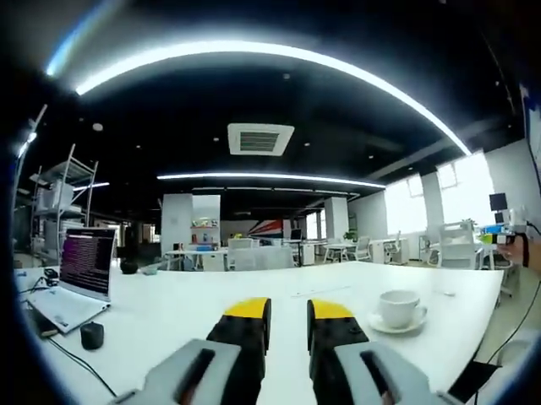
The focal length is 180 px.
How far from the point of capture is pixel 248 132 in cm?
230.4

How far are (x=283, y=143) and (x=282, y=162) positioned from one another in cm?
103.9

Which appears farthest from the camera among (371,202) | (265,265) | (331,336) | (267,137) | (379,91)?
(371,202)

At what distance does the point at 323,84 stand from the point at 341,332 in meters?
2.366

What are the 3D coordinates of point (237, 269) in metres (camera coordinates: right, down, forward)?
(-0.336, 0.374, 1.234)

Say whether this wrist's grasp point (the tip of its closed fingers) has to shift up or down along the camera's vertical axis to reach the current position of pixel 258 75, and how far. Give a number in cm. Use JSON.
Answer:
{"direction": "up", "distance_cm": 165.5}

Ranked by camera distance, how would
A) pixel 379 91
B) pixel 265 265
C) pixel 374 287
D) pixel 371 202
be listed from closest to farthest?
pixel 374 287
pixel 265 265
pixel 379 91
pixel 371 202

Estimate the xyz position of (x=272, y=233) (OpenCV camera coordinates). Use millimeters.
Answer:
(-335, 474, 5594)

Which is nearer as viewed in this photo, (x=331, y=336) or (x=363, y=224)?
(x=331, y=336)

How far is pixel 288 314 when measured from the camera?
0.453 metres

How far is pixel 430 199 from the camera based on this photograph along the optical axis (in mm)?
3642

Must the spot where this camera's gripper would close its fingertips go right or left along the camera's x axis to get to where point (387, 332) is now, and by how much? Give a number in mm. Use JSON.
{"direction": "right", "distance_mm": 214}

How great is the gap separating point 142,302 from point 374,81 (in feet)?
8.235

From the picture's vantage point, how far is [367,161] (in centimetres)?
374.1

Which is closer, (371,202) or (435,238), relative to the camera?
(435,238)

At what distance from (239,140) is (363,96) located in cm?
192.4

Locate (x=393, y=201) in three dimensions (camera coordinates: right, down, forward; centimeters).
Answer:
(369.5, -57.2, 515.4)

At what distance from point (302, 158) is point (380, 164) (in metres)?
2.084

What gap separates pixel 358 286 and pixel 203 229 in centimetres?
388.8

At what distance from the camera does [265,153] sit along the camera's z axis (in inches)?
117.22

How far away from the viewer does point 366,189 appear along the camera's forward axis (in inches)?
221.73

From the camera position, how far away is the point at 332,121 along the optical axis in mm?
2418

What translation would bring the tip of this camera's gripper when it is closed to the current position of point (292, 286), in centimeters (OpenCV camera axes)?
(4.2, 25.5, 63.3)

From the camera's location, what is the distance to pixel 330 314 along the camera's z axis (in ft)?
0.292

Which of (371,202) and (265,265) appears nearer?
(265,265)

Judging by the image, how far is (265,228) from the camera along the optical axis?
5567 mm

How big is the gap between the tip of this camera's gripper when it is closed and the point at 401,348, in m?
0.291
